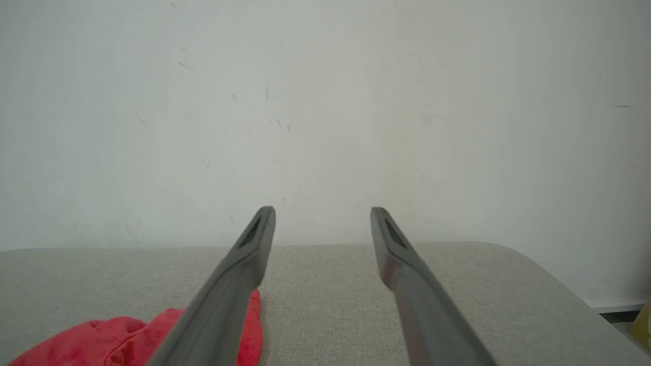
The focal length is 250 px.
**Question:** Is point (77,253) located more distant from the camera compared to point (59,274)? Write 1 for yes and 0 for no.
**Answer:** 1

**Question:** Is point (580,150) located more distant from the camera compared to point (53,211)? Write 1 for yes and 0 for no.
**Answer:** 0

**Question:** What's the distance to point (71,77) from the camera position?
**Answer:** 465 mm

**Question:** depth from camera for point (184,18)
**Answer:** 424 mm

